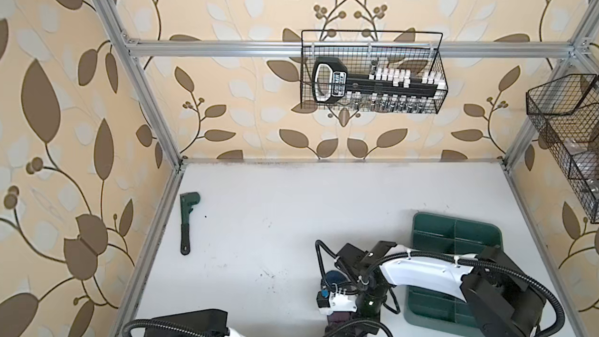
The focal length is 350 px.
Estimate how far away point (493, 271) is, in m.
0.538
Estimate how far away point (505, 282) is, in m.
0.534
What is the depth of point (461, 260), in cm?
53.5
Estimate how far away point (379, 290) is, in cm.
67.4
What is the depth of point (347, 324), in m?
0.680
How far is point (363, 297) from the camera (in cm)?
76.7
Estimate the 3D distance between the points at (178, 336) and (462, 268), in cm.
41.6
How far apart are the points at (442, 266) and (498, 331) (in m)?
0.119
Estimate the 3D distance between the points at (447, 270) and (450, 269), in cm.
0.9
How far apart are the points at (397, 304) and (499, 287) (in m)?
0.220
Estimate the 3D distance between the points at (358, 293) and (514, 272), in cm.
37.4
